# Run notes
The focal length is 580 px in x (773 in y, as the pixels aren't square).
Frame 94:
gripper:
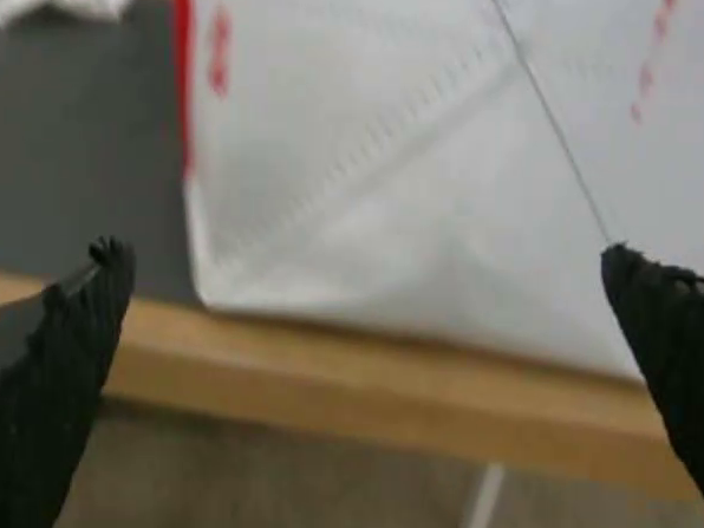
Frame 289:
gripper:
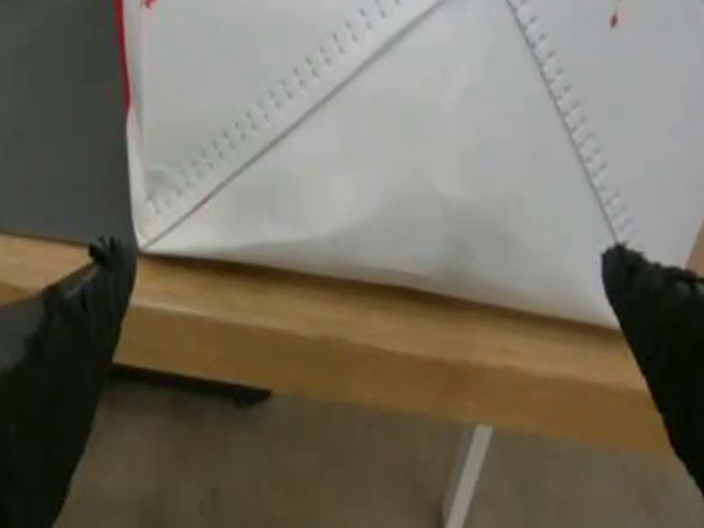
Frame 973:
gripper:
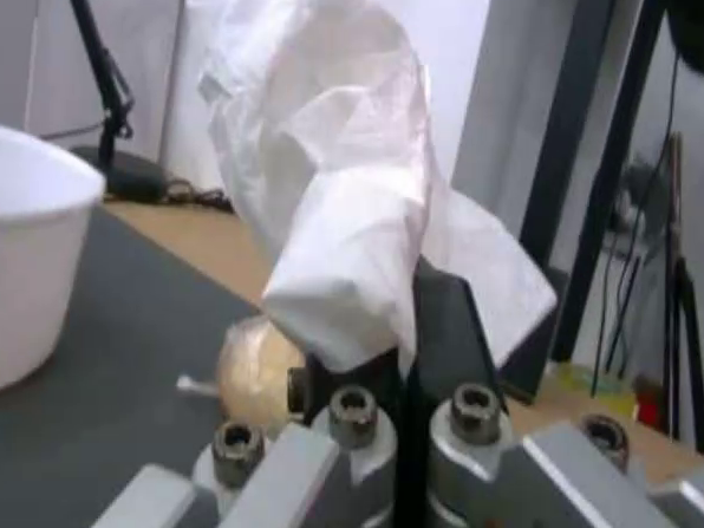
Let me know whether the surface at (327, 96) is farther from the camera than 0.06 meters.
Yes
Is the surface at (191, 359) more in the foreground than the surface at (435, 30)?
Yes
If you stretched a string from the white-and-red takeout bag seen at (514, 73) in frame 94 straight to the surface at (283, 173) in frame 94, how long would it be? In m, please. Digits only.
0.086
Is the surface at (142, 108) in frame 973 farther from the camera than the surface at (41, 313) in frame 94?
Yes
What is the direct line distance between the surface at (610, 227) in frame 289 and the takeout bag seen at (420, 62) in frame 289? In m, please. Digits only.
0.083
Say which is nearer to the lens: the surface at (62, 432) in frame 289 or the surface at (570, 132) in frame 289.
surface at (62, 432) in frame 289
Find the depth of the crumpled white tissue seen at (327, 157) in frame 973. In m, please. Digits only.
0.119
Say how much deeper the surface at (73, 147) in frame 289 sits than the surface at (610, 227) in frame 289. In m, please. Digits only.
0.079
